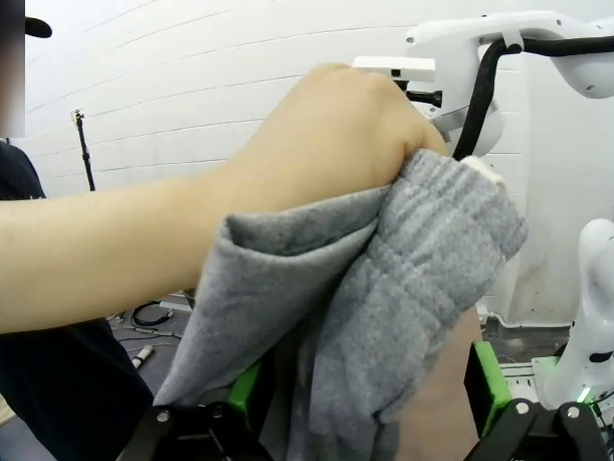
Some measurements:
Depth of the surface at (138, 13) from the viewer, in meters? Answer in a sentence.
Relative to the camera, the surface at (138, 13) sits at a depth of 1.67 m.
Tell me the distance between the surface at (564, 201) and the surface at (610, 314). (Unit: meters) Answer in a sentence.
Measured in 3D, the distance from the surface at (564, 201) to the surface at (610, 314) is 1.26 m.
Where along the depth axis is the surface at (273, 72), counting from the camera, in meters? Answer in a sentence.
The surface at (273, 72) appears at a camera distance of 1.68 m.
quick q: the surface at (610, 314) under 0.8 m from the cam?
yep
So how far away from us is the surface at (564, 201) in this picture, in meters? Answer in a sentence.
Along the camera's viewing axis, the surface at (564, 201) is 1.48 m out.
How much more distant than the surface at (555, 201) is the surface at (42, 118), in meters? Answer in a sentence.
Relative to the camera, the surface at (42, 118) is deeper than the surface at (555, 201) by 0.61 m.
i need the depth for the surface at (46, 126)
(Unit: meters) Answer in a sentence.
In camera coordinates, the surface at (46, 126) has a depth of 2.13 m.
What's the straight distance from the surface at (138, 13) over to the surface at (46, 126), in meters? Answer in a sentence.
Measured in 3D, the distance from the surface at (138, 13) to the surface at (46, 126) is 1.16 m.
